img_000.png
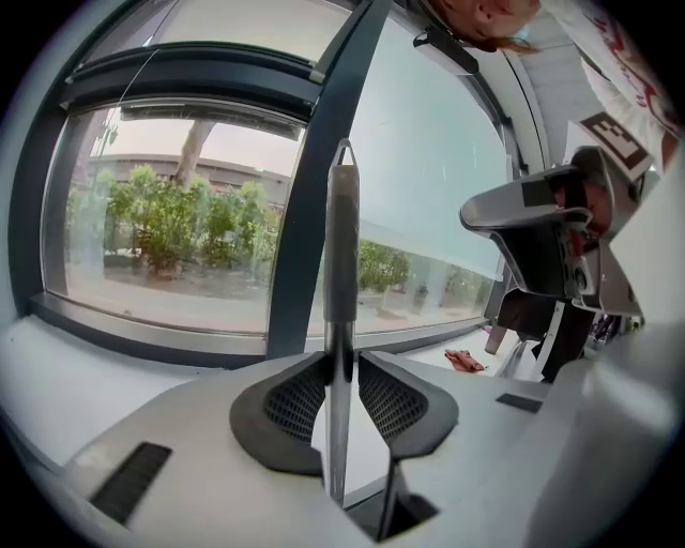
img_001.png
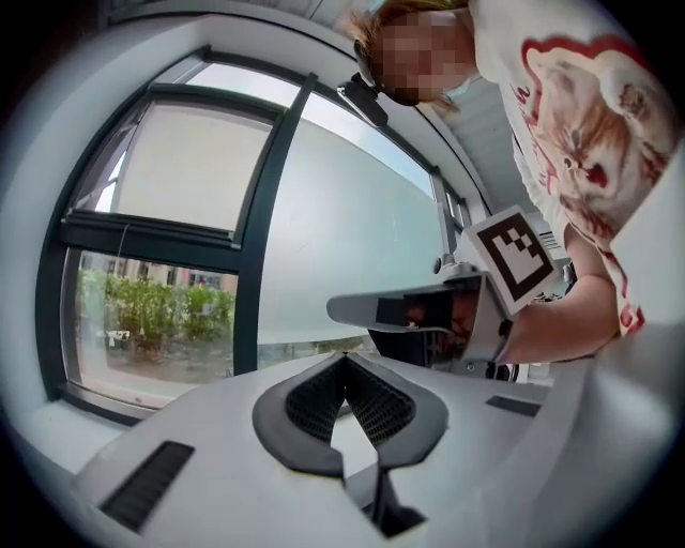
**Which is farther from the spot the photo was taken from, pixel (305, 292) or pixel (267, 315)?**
pixel (305, 292)

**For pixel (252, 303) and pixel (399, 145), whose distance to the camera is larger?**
pixel (399, 145)

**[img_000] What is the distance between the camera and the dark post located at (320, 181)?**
about 25.2cm

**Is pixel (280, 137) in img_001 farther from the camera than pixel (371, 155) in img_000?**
yes

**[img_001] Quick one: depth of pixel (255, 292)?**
about 47.0cm

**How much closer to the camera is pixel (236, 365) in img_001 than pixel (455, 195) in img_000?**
19.8cm

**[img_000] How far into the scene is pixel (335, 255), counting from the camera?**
about 9.1cm

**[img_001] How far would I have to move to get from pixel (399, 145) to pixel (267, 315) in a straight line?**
about 186.1cm

